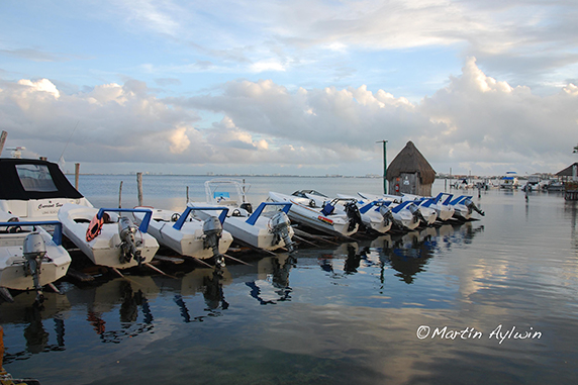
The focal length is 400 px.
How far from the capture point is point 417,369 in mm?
5055

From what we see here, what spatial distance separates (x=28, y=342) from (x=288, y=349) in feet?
12.1

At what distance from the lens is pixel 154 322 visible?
21.4ft

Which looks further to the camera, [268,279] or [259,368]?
[268,279]

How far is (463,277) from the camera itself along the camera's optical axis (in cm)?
983

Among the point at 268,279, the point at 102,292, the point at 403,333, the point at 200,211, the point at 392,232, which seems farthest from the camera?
the point at 392,232

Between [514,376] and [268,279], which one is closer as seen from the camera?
[514,376]

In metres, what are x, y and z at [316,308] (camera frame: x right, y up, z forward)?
(0.51, -2.14, 7.31)

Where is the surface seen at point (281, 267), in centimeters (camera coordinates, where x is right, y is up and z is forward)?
(-21, -211, 1117)

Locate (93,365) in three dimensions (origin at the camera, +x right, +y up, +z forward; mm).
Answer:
(-2467, -2182, 5020)

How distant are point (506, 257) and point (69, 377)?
12.3 meters

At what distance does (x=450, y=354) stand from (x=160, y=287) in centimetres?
599

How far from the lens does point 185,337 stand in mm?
5948

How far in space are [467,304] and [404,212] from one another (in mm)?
11590

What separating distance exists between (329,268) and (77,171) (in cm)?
1601

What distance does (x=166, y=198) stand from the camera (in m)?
45.4

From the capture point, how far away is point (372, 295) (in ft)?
27.1

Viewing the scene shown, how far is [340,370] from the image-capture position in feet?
16.4

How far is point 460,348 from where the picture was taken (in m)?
5.68

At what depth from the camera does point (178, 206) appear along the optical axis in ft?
109

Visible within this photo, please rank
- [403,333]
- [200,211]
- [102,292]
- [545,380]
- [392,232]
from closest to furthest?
1. [545,380]
2. [403,333]
3. [102,292]
4. [200,211]
5. [392,232]

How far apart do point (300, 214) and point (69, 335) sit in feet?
40.7

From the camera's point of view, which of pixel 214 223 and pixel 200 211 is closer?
pixel 214 223
